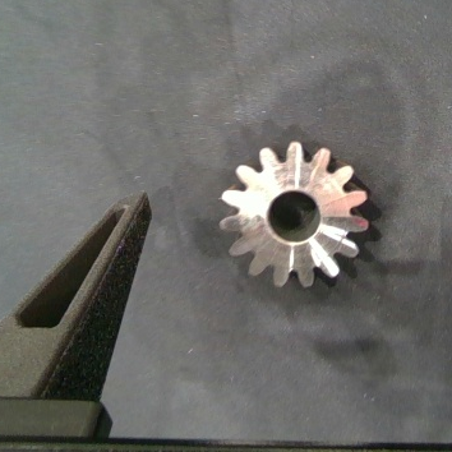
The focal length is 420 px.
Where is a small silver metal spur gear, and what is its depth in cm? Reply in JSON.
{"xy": [293, 221], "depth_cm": 13.2}
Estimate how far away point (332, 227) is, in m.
0.124
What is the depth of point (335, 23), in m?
0.131
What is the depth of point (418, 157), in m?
0.139
